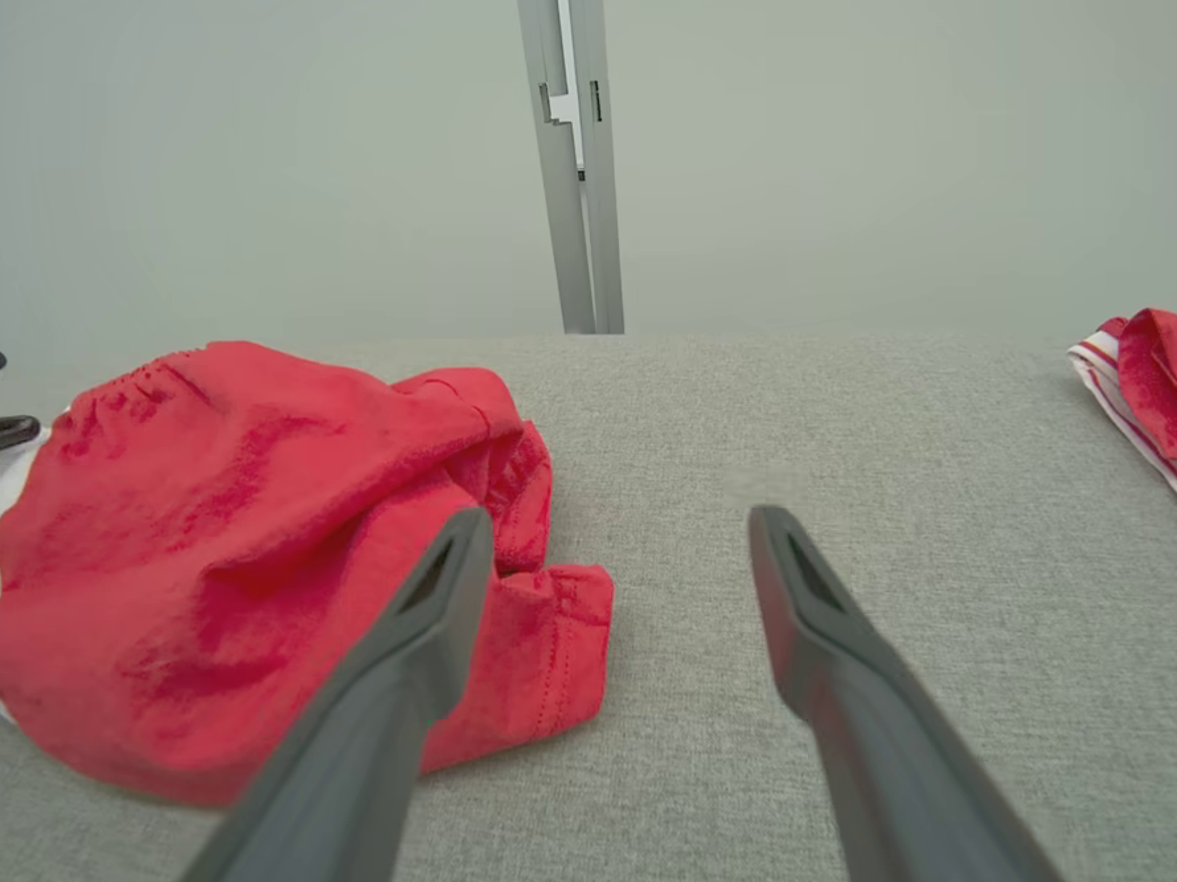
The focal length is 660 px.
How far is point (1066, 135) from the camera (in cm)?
59.0
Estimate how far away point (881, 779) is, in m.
0.066
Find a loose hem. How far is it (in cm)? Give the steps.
Location: (579, 649)
Edges: (572, 724), (582, 570)
Size in pixels = √((582 − 572)² + (724 − 570)²) = 154 px
Actual size ≈ 4.6 cm
Depth = focal length × actual size / size in pixels = 660 × 4.6 / 154 = 19.7 cm
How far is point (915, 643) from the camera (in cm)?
21.5
